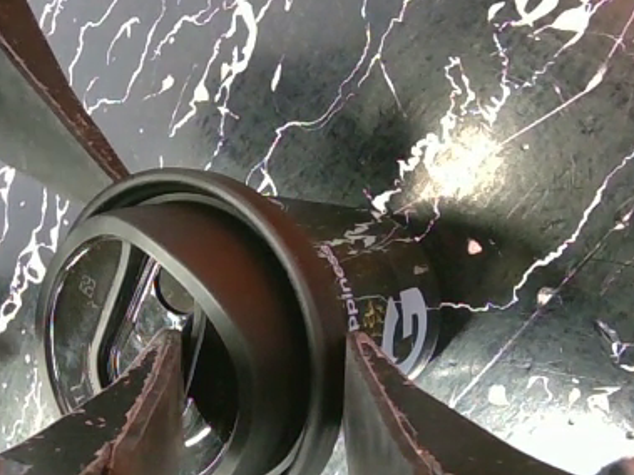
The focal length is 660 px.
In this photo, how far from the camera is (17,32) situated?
0.16 meters

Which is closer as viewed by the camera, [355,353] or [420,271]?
[355,353]

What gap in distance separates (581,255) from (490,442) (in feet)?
0.43

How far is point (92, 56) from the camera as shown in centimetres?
31.8

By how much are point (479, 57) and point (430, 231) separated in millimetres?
58

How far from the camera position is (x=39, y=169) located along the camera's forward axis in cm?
18.7

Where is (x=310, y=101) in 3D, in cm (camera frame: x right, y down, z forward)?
(-0.3, -5.2, 25.1)

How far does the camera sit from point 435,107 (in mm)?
225

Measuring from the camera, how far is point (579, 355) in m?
0.20

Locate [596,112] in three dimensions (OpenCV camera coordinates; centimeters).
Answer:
(8.2, -3.7, 19.9)

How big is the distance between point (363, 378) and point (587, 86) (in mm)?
132

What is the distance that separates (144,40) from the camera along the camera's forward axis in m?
0.30

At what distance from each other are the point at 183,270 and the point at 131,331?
3.3 cm

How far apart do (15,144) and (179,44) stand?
0.12 m

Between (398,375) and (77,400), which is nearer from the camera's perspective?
(398,375)

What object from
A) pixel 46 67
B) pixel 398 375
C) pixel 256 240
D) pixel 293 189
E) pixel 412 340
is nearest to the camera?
pixel 398 375

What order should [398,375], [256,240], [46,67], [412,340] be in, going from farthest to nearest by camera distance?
[412,340], [46,67], [256,240], [398,375]

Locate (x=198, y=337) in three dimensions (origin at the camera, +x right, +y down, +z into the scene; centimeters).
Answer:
(-2.6, 2.1, 13.9)

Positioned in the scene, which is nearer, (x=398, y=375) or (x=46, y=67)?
(x=398, y=375)

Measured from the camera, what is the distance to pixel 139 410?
0.10 meters

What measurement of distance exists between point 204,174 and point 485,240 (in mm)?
105

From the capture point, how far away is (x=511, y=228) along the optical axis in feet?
0.70

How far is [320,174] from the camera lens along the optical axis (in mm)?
249
